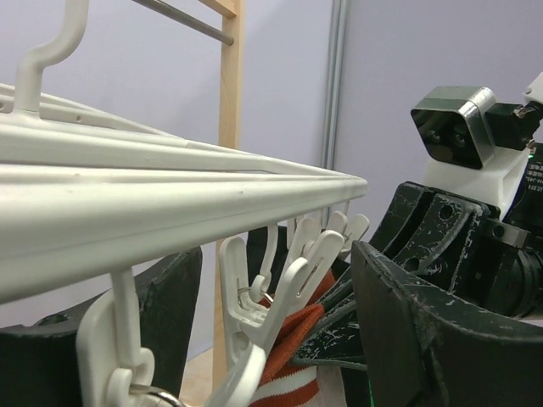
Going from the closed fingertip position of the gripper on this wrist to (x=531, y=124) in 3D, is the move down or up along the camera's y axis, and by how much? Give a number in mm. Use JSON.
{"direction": "up", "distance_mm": 60}

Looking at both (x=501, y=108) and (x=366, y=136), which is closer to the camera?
(x=501, y=108)

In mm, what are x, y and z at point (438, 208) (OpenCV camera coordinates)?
(90, 3, 197)

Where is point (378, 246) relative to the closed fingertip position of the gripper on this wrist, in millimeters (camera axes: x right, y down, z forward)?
(62, 6, 66)

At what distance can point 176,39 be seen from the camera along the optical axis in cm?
60.3

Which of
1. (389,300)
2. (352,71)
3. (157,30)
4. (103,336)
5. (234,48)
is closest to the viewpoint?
(103,336)

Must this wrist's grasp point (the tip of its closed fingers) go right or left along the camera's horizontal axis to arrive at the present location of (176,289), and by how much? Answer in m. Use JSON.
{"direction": "left", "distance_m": 0.030}

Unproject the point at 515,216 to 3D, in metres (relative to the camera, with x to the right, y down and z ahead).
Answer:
(0.159, 0.009, 0.236)

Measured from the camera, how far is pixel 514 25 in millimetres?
687

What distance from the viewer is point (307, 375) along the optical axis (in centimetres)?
20.1

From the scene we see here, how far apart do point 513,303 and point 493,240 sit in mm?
52

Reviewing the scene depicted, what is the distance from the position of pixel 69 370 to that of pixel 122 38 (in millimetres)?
580

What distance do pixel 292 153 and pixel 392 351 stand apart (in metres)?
0.81

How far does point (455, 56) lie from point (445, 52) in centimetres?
2.2

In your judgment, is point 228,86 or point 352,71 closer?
point 228,86

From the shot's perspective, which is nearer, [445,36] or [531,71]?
[531,71]

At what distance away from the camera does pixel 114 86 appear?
0.54m

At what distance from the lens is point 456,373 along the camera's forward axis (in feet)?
0.20

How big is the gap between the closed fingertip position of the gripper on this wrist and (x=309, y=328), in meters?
0.06

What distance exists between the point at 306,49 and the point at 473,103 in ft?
2.41

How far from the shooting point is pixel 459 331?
6.2cm

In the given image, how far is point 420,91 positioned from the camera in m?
0.82

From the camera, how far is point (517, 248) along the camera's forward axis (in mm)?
187

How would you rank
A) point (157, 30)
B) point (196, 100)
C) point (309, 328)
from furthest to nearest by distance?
point (196, 100) → point (157, 30) → point (309, 328)

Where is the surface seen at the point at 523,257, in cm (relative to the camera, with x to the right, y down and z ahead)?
(15.1, 3.2, 21.6)

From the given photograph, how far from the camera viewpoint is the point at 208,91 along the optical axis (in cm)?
67.4

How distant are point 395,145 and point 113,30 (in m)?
0.65
